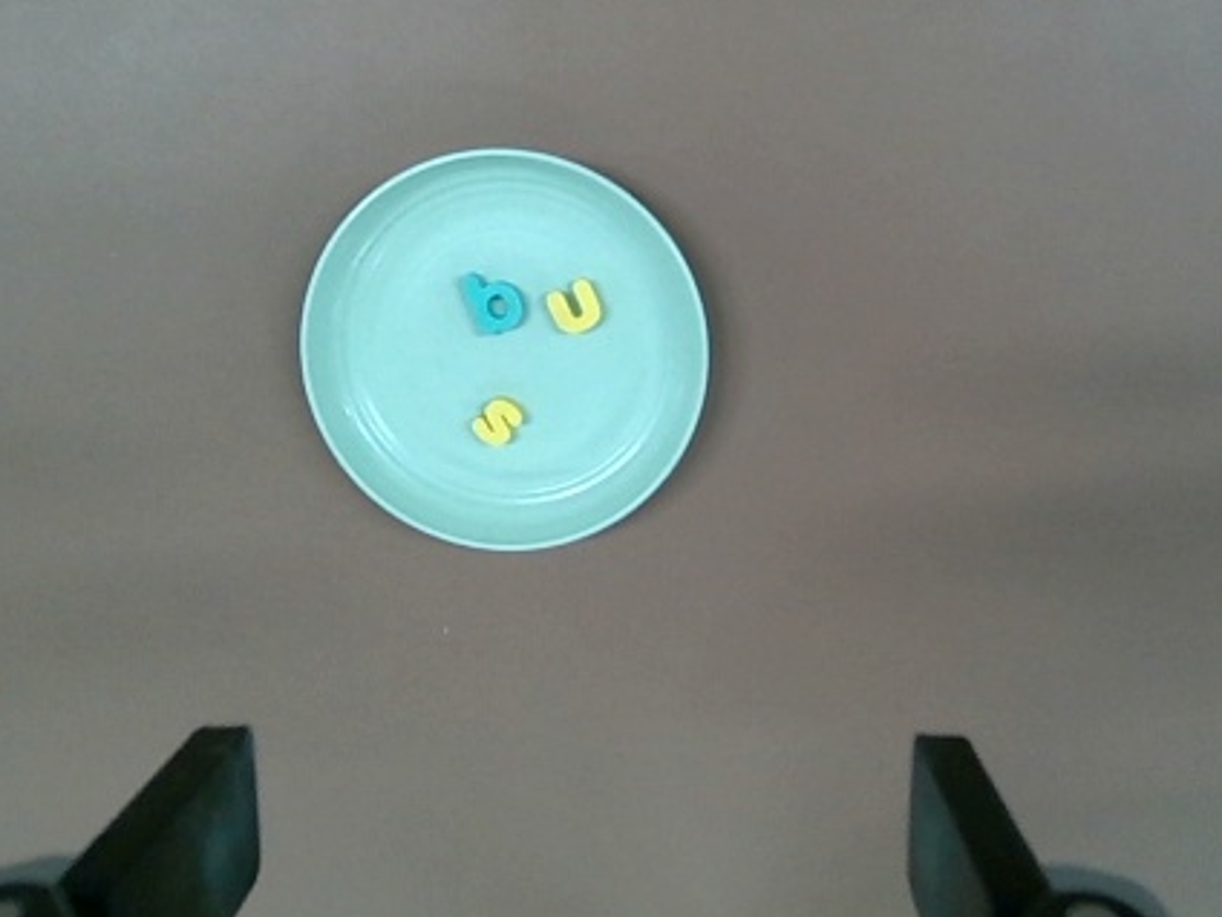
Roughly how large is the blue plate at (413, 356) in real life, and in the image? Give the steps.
Physical size ≈ 19.8 cm
Opposite edges: (301, 350), (707, 350)
Size in pixels = 707 - 301 = 406 px
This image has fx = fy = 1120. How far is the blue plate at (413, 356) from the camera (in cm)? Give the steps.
Distance from the camera = focal length · physical size / size in pixels = 1120 · 19.8 / 406 = 54.6 cm
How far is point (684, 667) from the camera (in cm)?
59.8
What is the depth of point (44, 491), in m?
0.59
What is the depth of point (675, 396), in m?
0.55
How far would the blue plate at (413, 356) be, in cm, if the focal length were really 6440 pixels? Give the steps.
Distance from the camera = focal length · physical size / size in pixels = 6440 · 19.8 / 406 = 314.1 cm
